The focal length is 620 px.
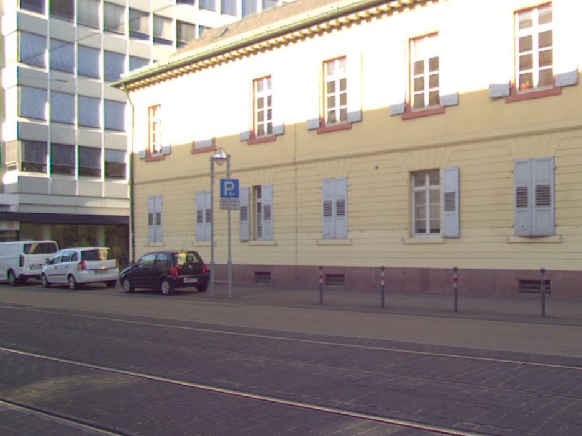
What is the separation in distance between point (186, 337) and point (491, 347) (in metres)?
4.82

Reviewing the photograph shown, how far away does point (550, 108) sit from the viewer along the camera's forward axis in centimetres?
1585

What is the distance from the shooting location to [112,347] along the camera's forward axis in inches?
359

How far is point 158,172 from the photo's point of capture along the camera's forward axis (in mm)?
28199

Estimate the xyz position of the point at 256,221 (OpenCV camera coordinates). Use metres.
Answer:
(-1.27, 0.12, 23.91)

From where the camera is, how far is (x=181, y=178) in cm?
2689

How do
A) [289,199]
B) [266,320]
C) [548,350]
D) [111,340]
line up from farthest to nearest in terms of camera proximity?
[289,199]
[266,320]
[111,340]
[548,350]

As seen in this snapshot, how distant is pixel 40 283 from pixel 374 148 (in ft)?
51.7

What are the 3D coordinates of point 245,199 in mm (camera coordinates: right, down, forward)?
(-1701, -675, 23995)

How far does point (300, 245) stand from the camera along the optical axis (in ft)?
72.3

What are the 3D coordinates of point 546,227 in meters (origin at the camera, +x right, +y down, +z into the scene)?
(6.73, 0.25, 15.77)

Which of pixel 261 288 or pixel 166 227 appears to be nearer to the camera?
pixel 261 288

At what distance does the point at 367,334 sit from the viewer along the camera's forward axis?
10.7 m

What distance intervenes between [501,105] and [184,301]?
36.0 feet

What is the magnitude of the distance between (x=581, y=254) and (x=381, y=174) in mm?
6713

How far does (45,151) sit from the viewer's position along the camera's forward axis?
40128mm

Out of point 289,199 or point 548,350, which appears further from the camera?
point 289,199

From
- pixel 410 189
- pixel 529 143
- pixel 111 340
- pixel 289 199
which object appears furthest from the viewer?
pixel 289 199

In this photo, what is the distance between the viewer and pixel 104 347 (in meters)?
9.14

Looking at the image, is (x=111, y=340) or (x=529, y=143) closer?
(x=111, y=340)

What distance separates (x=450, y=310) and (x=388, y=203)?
19.4ft

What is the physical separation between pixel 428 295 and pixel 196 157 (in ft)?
41.1

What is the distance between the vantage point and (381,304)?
52.3ft
